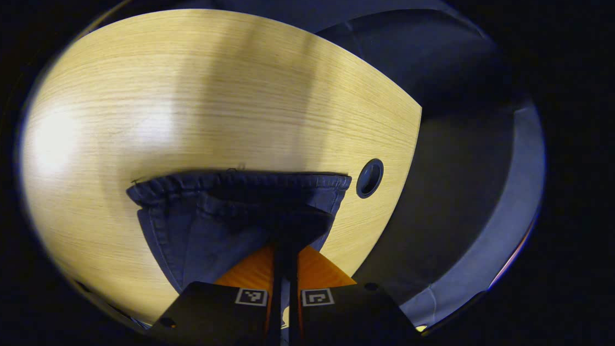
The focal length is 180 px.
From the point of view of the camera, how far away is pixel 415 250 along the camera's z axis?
0.261 m

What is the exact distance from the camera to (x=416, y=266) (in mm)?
244

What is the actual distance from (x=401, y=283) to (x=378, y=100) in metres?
0.387

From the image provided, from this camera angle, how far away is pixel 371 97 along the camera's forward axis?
18.0 centimetres

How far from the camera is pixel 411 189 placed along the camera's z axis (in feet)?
1.022

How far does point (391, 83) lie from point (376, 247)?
38.9 centimetres

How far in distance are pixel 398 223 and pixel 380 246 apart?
3.25 inches

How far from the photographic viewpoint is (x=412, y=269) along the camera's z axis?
24.9 centimetres

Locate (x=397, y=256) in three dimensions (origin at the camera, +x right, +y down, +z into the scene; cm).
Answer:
(19.7, 20.0, 29.9)

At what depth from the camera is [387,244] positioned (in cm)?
34.0

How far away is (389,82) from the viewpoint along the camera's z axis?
19.4cm

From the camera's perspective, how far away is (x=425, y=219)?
0.856ft

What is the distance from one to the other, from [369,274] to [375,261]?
0.049m

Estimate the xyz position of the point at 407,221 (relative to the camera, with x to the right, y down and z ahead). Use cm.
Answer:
(20.5, 11.0, 30.5)

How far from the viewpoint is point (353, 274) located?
1.357 ft

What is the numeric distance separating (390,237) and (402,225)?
4.6 cm

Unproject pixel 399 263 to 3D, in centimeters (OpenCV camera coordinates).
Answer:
(20.0, 21.5, 28.9)
